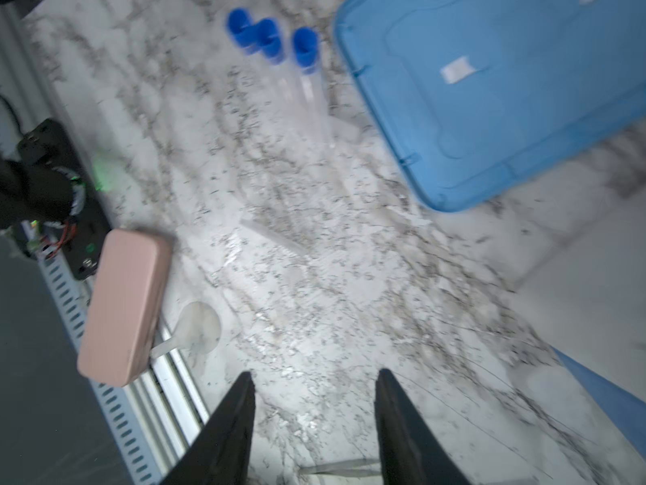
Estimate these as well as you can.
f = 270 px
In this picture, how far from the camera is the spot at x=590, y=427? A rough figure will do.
28 cm
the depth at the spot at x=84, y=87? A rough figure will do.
34 cm
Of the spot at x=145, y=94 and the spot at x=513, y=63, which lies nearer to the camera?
the spot at x=513, y=63
